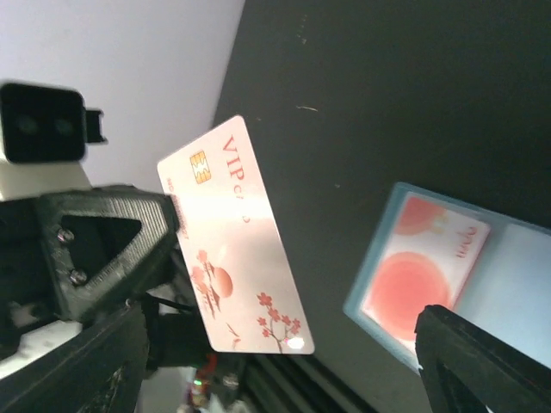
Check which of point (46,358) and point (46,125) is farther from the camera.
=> point (46,125)
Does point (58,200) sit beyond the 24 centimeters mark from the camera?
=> No
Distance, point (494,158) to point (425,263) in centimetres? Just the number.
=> 7.2
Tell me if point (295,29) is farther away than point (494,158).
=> Yes
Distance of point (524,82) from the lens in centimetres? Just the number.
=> 18.6
